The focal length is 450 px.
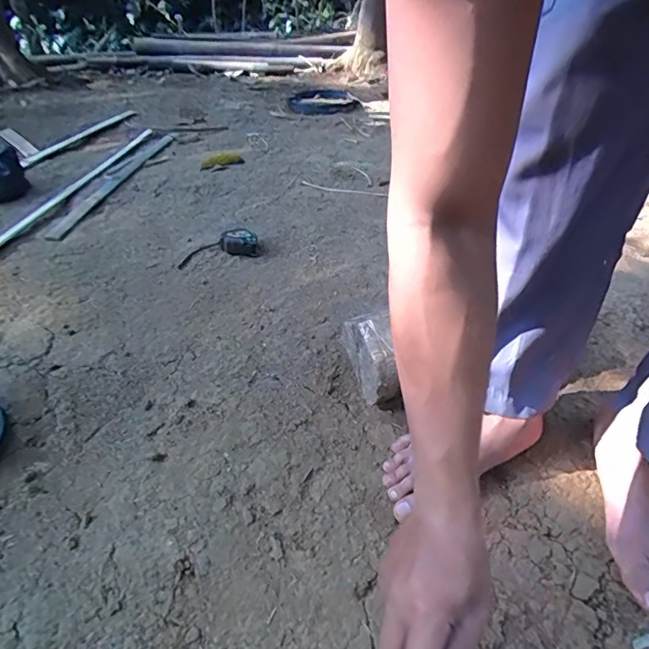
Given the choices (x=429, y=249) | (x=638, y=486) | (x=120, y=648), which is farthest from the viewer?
(x=638, y=486)

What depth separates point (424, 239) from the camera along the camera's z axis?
0.32 metres

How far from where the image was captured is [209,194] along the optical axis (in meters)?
1.26

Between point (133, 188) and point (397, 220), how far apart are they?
1226 millimetres

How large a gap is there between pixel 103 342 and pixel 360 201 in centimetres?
73.6

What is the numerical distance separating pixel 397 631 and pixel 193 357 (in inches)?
20.97

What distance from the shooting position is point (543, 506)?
0.56m

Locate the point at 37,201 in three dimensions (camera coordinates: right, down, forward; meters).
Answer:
(-0.808, -0.347, 1.275)

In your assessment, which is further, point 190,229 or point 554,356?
point 190,229

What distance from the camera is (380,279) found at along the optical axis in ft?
2.92

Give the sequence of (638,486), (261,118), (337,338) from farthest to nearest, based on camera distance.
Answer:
(261,118) → (337,338) → (638,486)

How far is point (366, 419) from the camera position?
660 mm

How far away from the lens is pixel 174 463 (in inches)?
23.63

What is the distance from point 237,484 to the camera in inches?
21.92

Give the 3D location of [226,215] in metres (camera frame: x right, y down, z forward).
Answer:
(-0.252, -0.279, 1.160)

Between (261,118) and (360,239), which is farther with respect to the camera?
(261,118)

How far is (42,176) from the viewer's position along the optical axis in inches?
57.33

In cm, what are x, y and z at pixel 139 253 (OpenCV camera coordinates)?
(-42.9, -16.5, 105.0)

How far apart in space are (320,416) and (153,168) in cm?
111.7

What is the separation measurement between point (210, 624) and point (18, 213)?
1.21 metres

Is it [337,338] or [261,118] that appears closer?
[337,338]

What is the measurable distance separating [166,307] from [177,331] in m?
0.08

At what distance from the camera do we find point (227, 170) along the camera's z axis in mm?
1381
